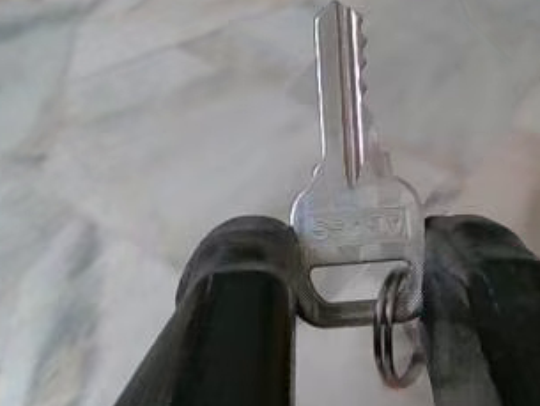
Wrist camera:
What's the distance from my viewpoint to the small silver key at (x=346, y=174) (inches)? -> Approximately 4.3in.
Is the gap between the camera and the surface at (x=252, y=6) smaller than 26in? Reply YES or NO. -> NO.
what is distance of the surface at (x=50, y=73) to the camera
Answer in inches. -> Approximately 46.3in.
